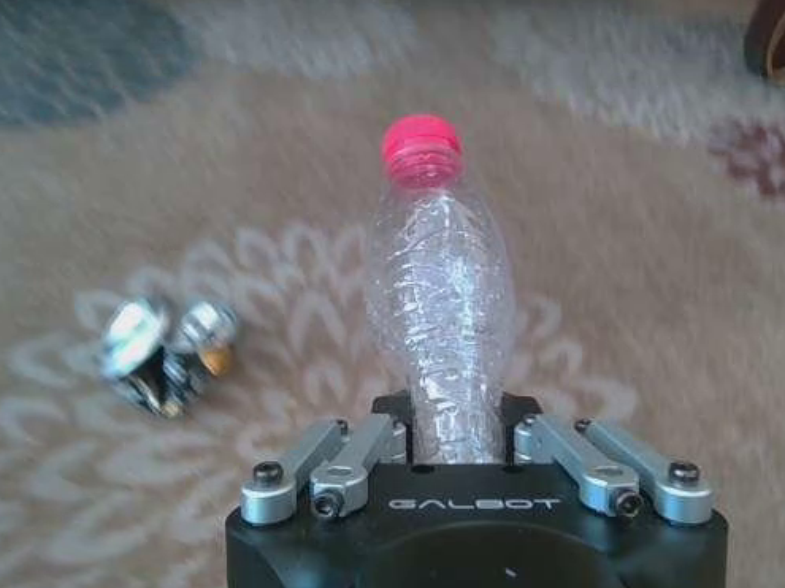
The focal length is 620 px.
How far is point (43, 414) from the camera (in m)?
0.413
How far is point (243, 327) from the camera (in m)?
0.491
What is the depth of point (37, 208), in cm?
55.8
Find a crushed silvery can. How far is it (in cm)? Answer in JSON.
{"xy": [160, 373], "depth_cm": 42.8}
